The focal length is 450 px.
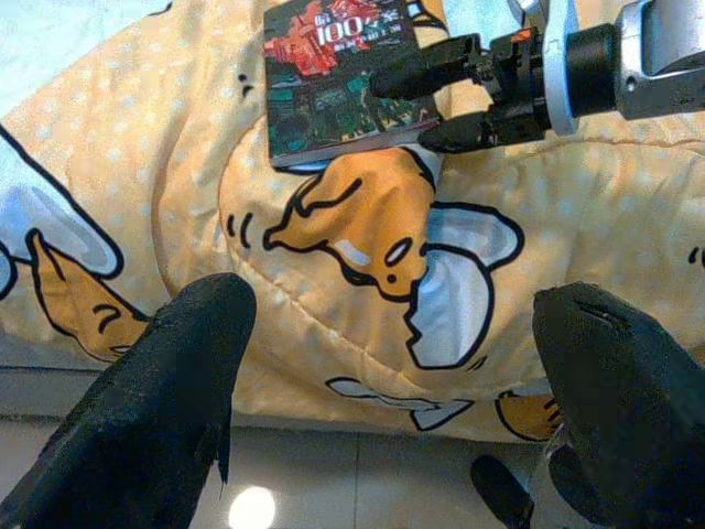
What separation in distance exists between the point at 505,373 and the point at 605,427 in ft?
1.123

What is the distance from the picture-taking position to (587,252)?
35.6 cm

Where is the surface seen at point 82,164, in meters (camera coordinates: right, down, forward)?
(-0.233, -0.087, 0.376)

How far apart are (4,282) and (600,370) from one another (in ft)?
1.616

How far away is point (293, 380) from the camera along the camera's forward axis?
1.604ft

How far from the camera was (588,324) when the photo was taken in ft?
0.269

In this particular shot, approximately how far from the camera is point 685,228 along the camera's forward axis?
351mm

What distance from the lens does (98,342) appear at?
0.436 metres

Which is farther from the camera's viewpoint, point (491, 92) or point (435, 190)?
point (435, 190)

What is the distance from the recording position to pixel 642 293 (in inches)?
14.60

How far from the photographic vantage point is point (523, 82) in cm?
25.6

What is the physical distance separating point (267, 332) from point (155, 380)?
13.82 inches

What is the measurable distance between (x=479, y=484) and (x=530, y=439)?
0.867 feet

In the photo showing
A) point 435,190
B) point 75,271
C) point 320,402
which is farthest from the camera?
point 320,402

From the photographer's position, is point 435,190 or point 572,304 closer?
point 572,304

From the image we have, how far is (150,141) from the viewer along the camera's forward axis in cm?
37.3

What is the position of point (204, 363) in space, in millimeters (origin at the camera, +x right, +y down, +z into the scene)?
(-25, 16, 74)

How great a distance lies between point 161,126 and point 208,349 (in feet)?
1.171

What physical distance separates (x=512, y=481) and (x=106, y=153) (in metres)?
0.753

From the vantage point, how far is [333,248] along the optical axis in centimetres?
36.6

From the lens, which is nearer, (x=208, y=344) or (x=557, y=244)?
(x=208, y=344)

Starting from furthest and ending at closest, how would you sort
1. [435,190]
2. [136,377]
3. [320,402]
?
[320,402] → [435,190] → [136,377]

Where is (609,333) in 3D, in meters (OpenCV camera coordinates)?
(0.043, 0.011, 0.076)
